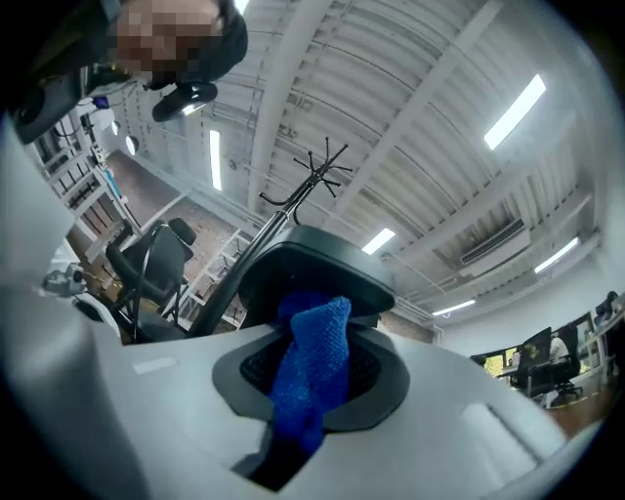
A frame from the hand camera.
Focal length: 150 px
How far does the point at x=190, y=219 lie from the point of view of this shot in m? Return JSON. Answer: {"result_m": 2.81}
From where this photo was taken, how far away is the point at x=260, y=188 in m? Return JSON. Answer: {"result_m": 2.74}
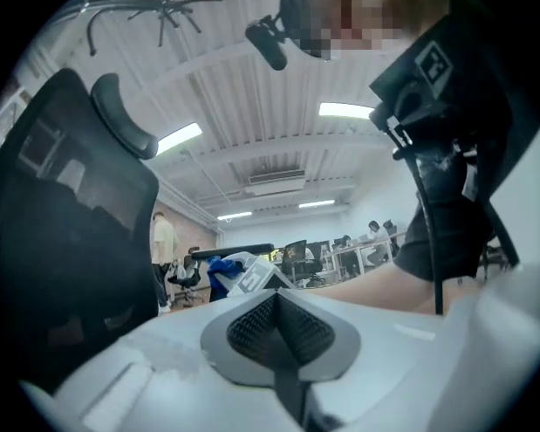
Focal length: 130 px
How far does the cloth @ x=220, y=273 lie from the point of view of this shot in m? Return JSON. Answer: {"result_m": 0.28}
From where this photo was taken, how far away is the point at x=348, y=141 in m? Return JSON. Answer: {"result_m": 2.28}
